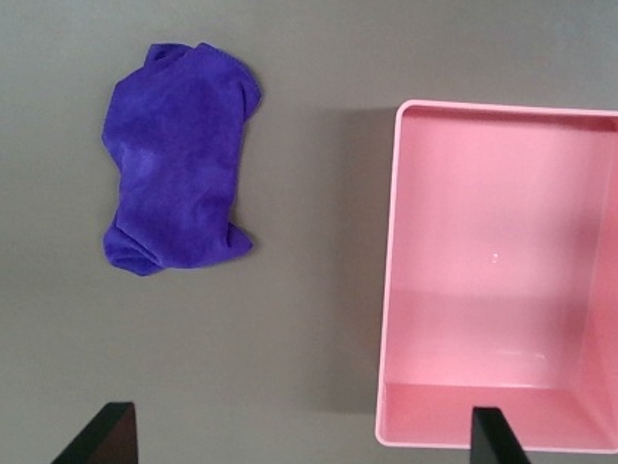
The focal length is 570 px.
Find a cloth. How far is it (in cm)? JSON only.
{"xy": [178, 113], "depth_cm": 54.4}
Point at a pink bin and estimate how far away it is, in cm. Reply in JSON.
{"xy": [530, 212], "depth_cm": 58.3}
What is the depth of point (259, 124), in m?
0.566
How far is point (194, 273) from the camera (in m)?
0.601
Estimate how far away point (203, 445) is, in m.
0.647
